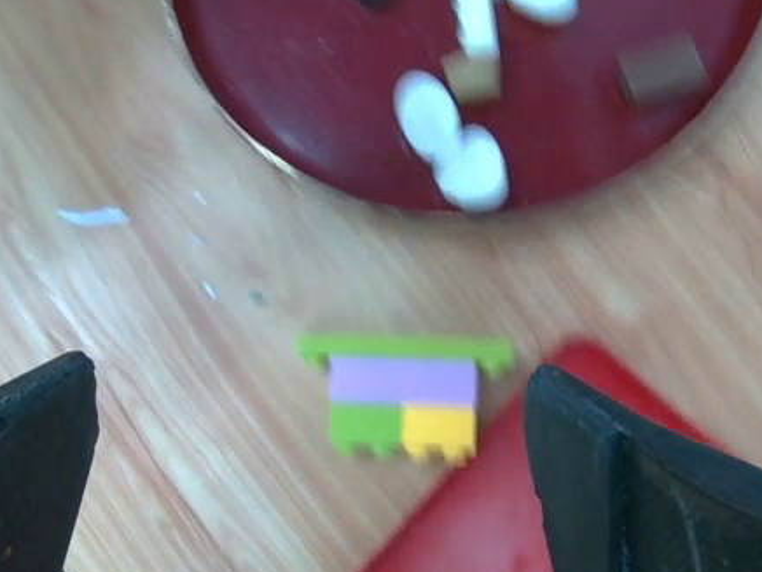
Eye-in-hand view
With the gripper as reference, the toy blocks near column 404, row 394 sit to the right.
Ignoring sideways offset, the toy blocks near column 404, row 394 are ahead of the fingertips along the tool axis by 93mm.
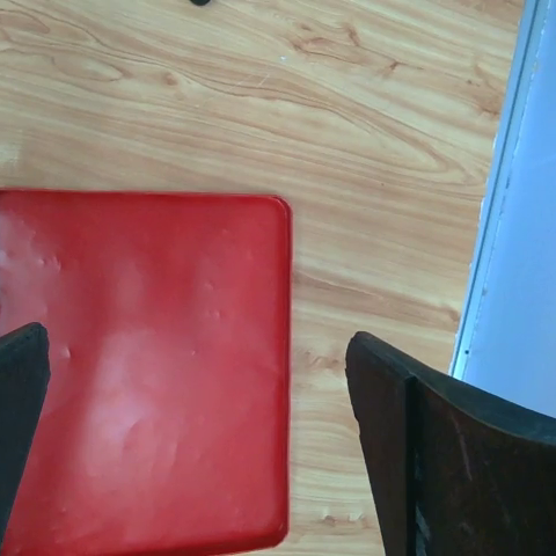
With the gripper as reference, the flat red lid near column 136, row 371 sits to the left.
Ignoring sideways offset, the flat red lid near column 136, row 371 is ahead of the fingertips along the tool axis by 81mm.
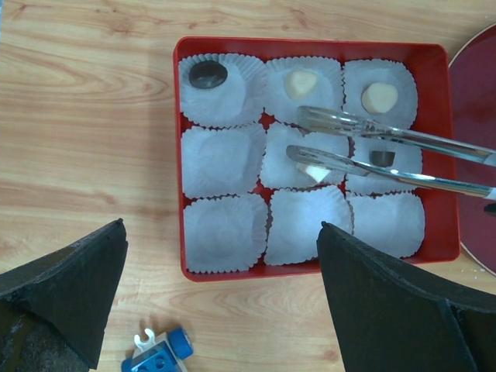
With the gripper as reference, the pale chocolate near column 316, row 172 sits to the right.
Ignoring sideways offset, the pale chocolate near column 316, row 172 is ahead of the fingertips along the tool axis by 134mm.
